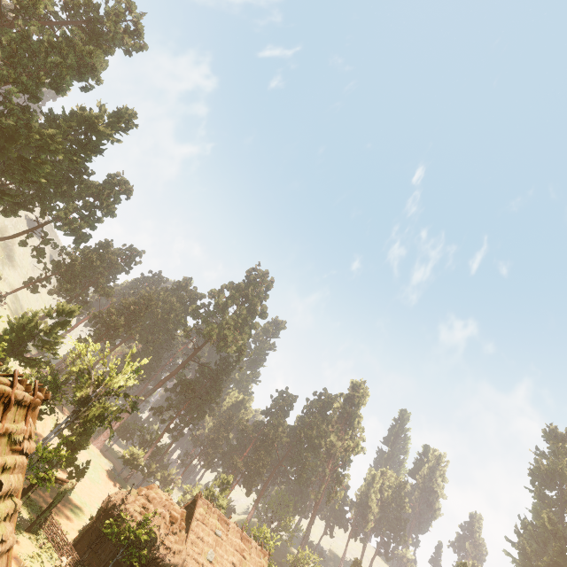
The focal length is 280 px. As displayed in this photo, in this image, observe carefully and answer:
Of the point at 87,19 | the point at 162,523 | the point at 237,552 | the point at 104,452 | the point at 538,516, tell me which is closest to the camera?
the point at 162,523

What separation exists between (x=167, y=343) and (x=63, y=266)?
30.6 metres

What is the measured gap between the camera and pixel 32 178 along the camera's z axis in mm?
38562

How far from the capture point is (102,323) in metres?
55.8

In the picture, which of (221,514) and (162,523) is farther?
(221,514)

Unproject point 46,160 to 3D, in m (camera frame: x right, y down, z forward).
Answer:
(-31.97, -16.56, 38.25)

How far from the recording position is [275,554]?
7250 centimetres

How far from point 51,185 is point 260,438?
67.7 m

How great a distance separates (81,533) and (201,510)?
11527 millimetres

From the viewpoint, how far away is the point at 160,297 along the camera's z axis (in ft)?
225

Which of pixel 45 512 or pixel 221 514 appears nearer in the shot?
pixel 45 512

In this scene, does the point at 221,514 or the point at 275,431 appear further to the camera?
the point at 275,431

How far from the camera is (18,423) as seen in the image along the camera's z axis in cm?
1130

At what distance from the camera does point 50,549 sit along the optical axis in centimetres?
2127

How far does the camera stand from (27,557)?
61.5 feet

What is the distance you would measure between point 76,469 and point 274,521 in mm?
53805

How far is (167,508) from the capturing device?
84.0 ft

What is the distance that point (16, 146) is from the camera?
1312 inches

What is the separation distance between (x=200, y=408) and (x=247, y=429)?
15629 mm

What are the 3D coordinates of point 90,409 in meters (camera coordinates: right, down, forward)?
(-20.55, 13.46, 30.23)

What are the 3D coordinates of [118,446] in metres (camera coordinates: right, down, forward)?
(-44.15, 43.44, 75.75)

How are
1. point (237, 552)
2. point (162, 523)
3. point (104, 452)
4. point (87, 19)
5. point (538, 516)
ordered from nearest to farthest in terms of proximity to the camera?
point (162, 523), point (237, 552), point (87, 19), point (104, 452), point (538, 516)

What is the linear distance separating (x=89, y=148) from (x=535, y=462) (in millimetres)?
121058
